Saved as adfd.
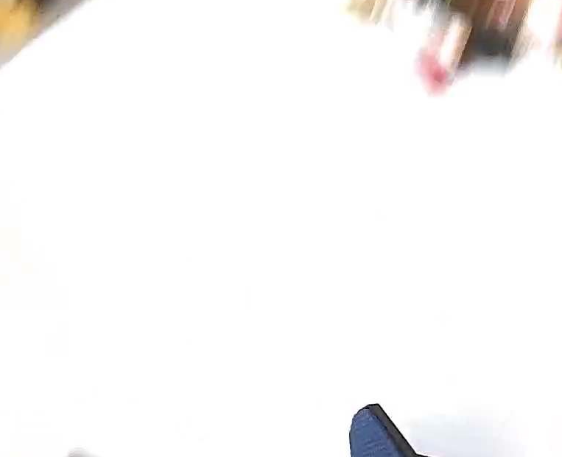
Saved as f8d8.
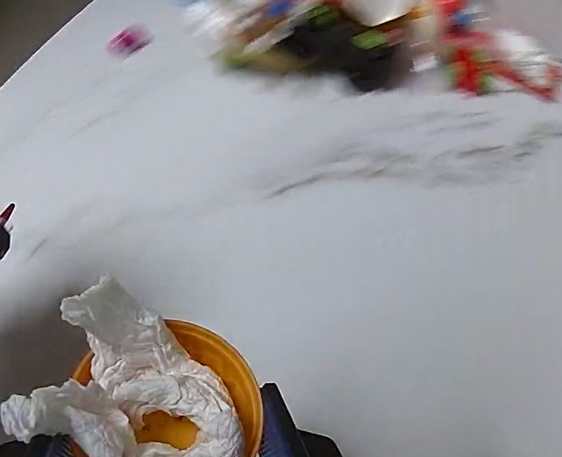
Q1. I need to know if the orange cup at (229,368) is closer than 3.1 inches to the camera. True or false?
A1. false

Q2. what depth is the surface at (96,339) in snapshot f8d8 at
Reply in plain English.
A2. The camera is separated from the surface at (96,339) in snapshot f8d8 by 4.3 inches.

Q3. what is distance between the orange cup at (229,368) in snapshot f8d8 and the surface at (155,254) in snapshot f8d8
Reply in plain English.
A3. The straight-line distance between the orange cup at (229,368) in snapshot f8d8 and the surface at (155,254) in snapshot f8d8 is 6.9 inches.

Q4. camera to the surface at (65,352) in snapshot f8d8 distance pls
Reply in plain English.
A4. Looking through the camera, the surface at (65,352) in snapshot f8d8 is about 9.3 inches away.

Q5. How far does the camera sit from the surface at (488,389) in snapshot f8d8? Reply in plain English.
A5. The surface at (488,389) in snapshot f8d8 appears at a camera distance of 8.4 inches.

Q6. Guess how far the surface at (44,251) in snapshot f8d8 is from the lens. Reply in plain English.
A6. The surface at (44,251) in snapshot f8d8 sits 11.2 inches from the camera.

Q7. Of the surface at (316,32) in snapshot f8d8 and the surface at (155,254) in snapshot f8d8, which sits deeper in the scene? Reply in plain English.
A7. Between the surface at (155,254) in snapshot f8d8 and the surface at (316,32) in snapshot f8d8, the one that lies farther from the camera is the surface at (316,32) in snapshot f8d8.

